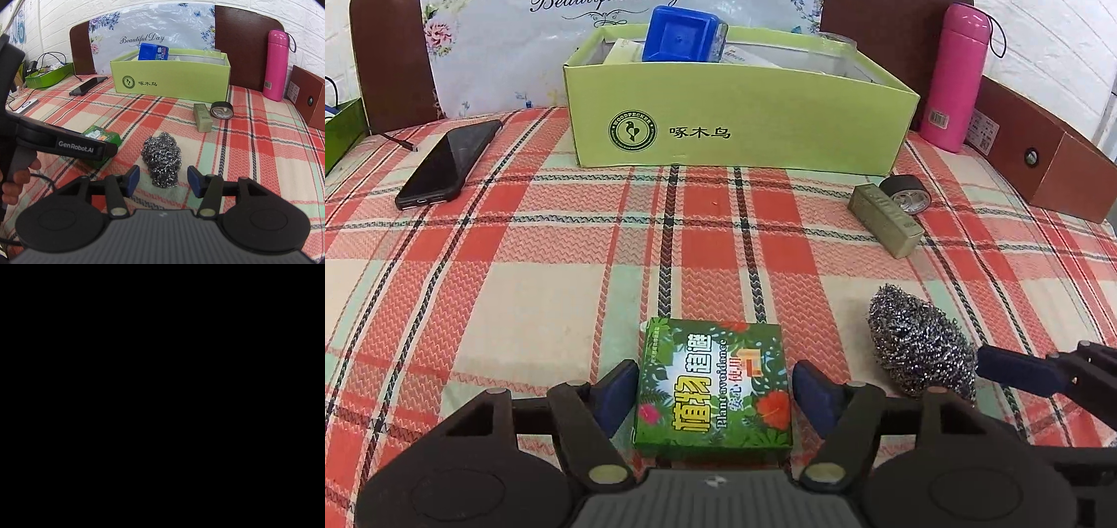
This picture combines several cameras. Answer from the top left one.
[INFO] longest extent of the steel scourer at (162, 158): 62 mm.
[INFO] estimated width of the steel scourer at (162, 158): 39 mm.
